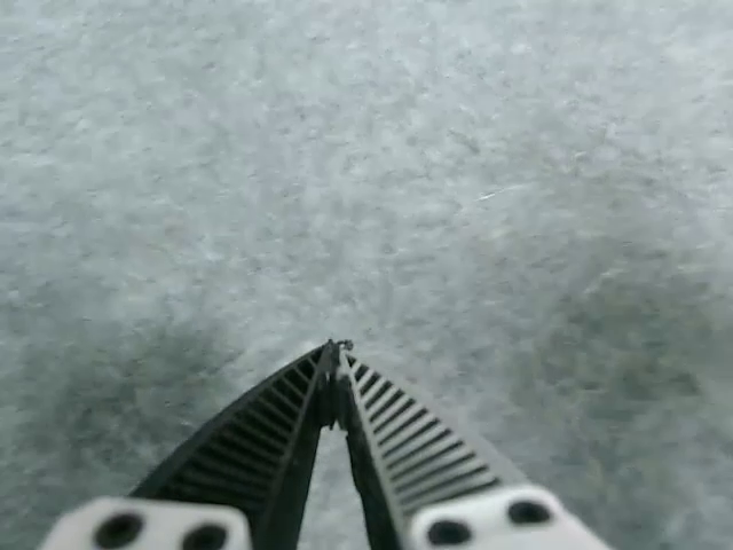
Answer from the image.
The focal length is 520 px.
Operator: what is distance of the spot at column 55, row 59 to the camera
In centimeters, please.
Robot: 32.3
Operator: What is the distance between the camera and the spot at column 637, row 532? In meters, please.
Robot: 0.191
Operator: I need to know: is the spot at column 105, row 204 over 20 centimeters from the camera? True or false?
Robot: true
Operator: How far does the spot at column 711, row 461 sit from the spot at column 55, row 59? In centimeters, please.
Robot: 41.0
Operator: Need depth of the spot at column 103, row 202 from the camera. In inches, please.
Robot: 10.5
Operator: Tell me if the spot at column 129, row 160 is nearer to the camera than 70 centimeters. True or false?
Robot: true
